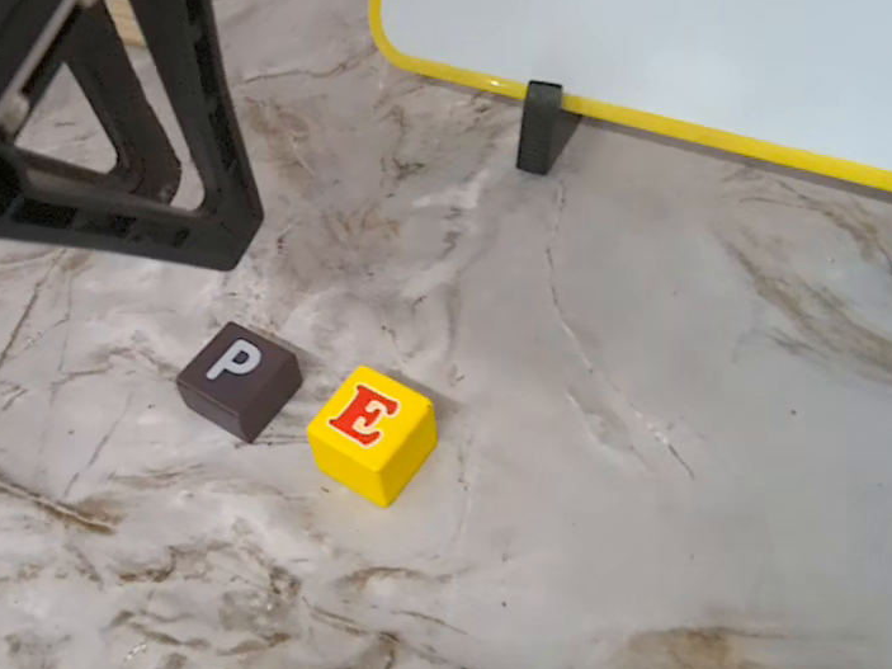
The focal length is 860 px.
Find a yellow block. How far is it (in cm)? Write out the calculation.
Location: (372, 434)
Edge pixels: (338, 480), (407, 388)
Span in the image = sqrt((407 - 338)^2 + (480 - 388)^2) = 115 px
True span ≈ 3.3 cm
Depth = focal length * true span / span in the image = 860 * 3.3 / 115 = 24.7 cm
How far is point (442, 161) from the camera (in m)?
0.35
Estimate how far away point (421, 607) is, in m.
0.24
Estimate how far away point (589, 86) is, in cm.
32.3
